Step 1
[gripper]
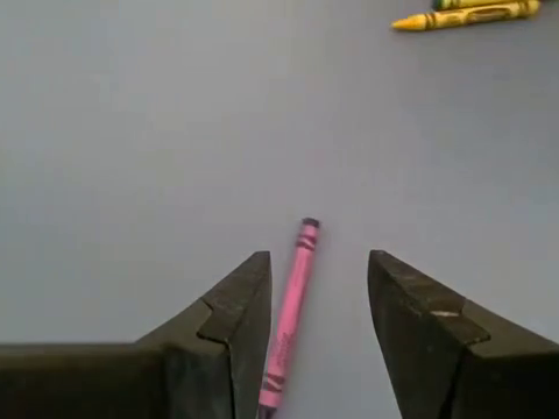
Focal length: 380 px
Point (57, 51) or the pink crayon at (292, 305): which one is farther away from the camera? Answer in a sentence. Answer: Point (57, 51) lies farther out.
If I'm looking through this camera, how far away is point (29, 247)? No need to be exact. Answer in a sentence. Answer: It's about 177 millimeters away.
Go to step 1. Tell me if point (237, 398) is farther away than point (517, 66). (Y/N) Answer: N
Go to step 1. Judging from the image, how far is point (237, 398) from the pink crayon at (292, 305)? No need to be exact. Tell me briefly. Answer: Roughly 103 millimeters in a straight line.
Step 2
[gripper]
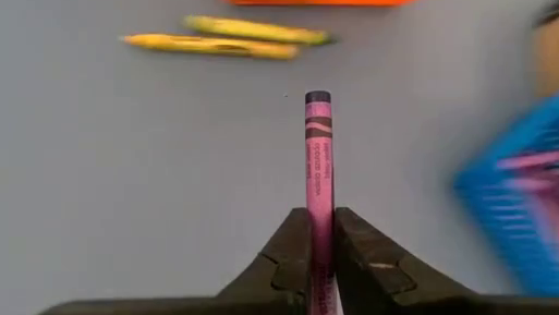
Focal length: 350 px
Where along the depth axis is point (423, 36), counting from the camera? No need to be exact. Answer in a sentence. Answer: That's 250 millimeters.
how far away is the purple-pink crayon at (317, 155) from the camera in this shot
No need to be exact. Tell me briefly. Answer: 101 millimeters, roughly.
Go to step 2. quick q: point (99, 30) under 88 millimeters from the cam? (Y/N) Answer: N
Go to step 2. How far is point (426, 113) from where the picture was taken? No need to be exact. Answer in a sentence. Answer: That's 239 millimeters.
